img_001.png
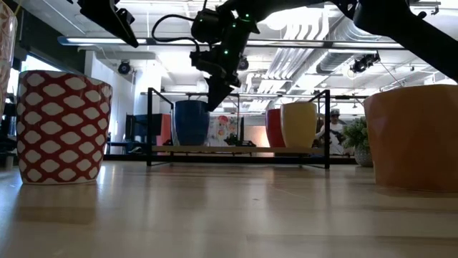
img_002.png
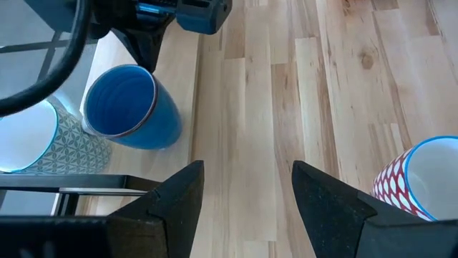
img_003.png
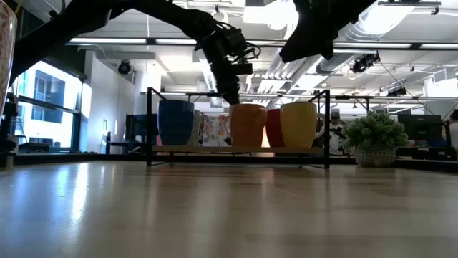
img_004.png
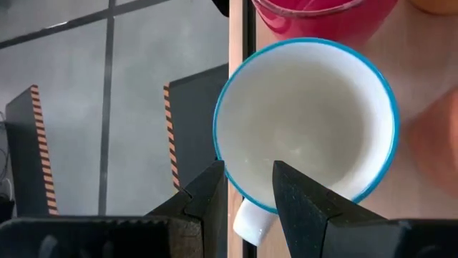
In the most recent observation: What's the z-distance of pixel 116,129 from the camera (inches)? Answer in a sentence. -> The camera sees pixel 116,129 at a depth of 58.5 in.
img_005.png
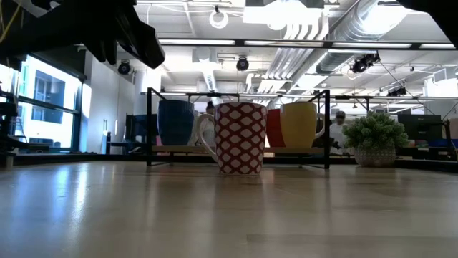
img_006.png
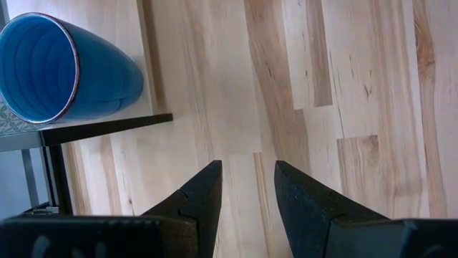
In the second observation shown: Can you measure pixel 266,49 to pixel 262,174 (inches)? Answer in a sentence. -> Pixel 266,49 and pixel 262,174 sit about 8.8 in from each other.
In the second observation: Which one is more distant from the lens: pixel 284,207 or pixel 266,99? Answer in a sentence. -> Of the two, pixel 284,207 and pixel 266,99, the farther is pixel 266,99.
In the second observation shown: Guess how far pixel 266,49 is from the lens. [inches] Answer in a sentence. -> Pixel 266,49 sits 16.2 in from the camera.
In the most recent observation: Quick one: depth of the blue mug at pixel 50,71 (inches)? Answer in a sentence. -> The estimated depth of the blue mug at pixel 50,71 from the camera is 8.8 in.
